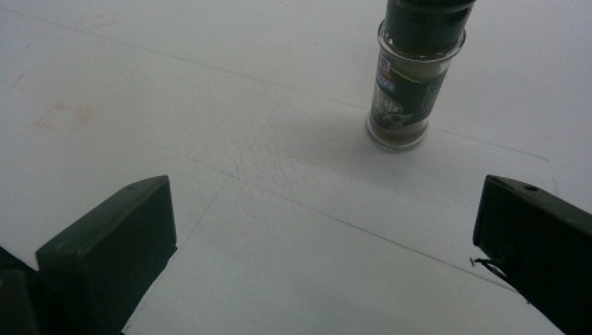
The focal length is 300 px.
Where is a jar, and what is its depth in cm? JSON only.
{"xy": [408, 90], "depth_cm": 16.4}
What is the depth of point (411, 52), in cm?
14.6
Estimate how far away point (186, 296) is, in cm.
17.3
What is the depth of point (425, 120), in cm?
19.3
